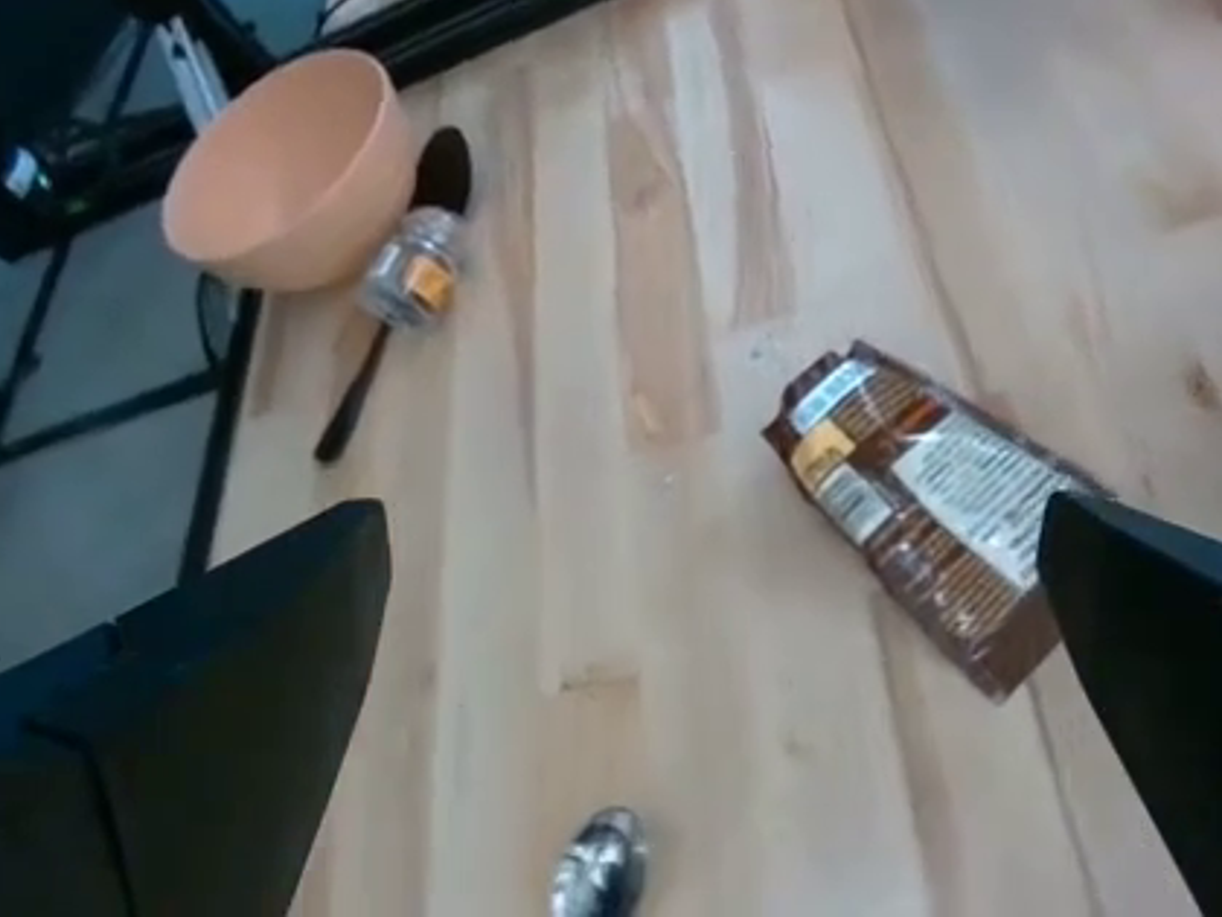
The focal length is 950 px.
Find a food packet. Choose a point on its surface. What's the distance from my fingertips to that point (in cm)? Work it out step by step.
Where the fingertips would meet: at (738, 549), depth ≈ 10.9 cm
Food packet: at (920, 475), depth ≈ 33.0 cm
Ahead = object depth - fingertip depth = 33.0 - 10.9 = 22.1 cm
Right of the fingertips ≈ 8.5 cm
Down from the fingertips ≈ 1.2 cm
Distance = √(ahead² + right² + down²) = √(22.1² + 8.5² + 1.2²) = 23.7 cm
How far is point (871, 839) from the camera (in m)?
0.294
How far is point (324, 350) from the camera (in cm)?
52.5
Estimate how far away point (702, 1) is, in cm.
55.2
